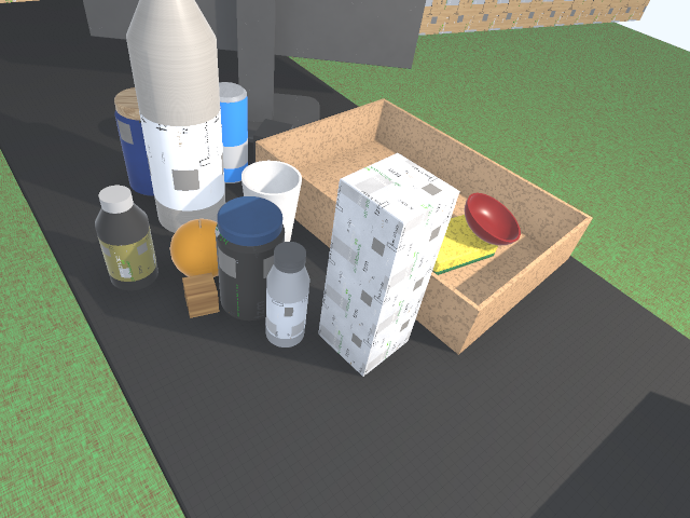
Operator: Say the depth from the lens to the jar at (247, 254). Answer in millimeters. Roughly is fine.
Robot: 468 millimetres
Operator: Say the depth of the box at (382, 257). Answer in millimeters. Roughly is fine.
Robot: 403 millimetres
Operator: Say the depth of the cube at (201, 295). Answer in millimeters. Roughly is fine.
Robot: 522 millimetres
